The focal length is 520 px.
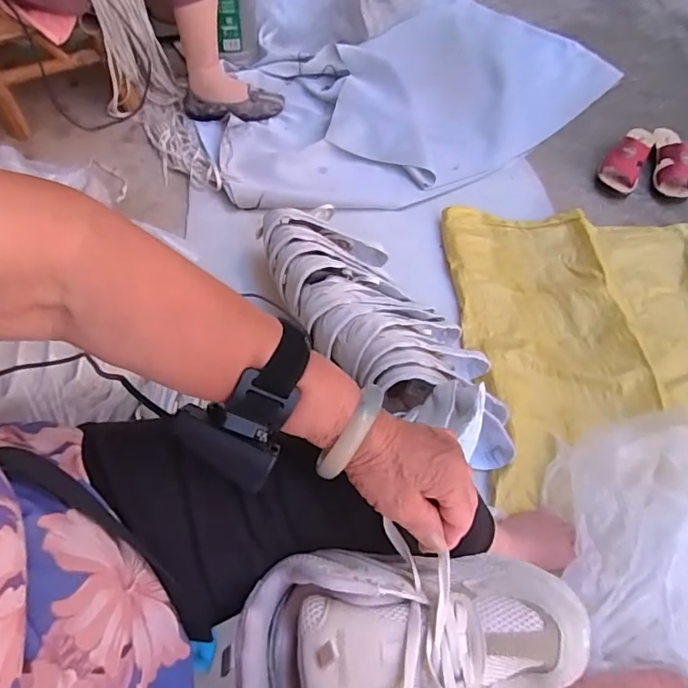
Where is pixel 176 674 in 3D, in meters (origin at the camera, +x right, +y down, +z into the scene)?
(-0.105, 0.208, 0.326)

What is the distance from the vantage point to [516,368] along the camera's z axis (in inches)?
34.75

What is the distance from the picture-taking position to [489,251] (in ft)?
3.389

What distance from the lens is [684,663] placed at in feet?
2.105

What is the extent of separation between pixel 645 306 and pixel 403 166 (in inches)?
22.22

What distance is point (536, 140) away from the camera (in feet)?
4.023

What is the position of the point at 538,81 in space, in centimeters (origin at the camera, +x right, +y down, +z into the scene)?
(50.1, -67.7, 133.3)

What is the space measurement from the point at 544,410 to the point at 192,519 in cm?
64.8

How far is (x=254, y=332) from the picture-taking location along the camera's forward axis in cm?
29.2

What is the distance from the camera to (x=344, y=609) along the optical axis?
335 millimetres

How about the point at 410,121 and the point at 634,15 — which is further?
the point at 634,15

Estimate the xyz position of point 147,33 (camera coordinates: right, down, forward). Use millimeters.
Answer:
(-419, -662, 1103)

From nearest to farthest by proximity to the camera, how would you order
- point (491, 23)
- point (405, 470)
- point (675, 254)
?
point (405, 470)
point (675, 254)
point (491, 23)

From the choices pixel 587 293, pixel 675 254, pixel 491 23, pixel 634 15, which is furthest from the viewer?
pixel 634 15

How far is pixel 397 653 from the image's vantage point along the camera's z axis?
321mm

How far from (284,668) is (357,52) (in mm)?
1288

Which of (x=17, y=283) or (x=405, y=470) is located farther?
(x=405, y=470)

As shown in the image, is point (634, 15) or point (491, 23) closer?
point (491, 23)

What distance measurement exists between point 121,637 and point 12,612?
0.088 m

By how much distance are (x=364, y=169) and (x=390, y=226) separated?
16.8cm

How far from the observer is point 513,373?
34.52 inches

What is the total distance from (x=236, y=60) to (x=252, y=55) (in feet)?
0.138

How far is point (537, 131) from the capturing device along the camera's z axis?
123.8 cm
